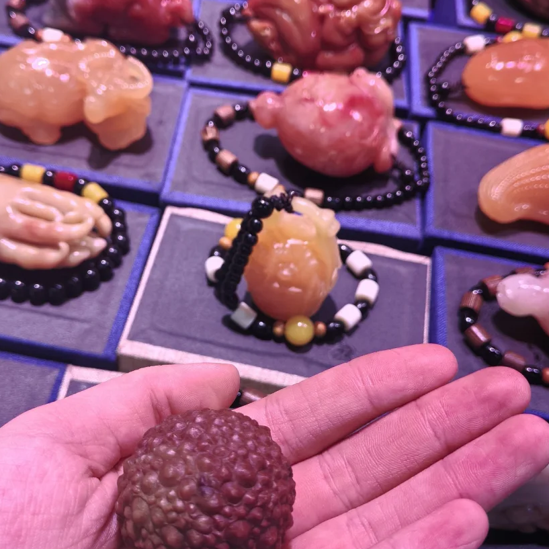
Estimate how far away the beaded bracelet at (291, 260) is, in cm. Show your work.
Endpoints: (204, 271), (375, 271)
Physical size ≈ 6.8 cm
Apparent size = 375 − 204 = 171 px
Focal length ≈ 750 px
Depth = focal length × physical size / apparent size = 750 × 6.8 / 171 = 29.8 cm
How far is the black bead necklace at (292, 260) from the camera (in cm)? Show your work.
Endpoints: (252, 201), (354, 330)
Physical size ≈ 6.6 cm
Apparent size = √((354 − 252)² + (330 − 201)²) = 164 px
Depth = focal length × physical size / apparent size = 750 × 6.6 / 164 = 30.2 cm
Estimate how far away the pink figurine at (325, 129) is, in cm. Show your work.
Endpoints: (256, 122), (397, 123)
Physical size ≈ 6.6 cm
Apparent size = √((397 − 256)² + (123 − 122)²) = 141 px
Depth = focal length × physical size / apparent size = 750 × 6.6 / 141 = 35.1 cm
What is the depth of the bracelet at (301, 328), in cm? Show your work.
Endpoints: (226, 224), (355, 330)
Physical size ≈ 6.7 cm
Apparent size = √((355 − 226)² + (330 − 224)²) = 167 px
Depth = focal length × physical size / apparent size = 750 × 6.7 / 167 = 30.1 cm
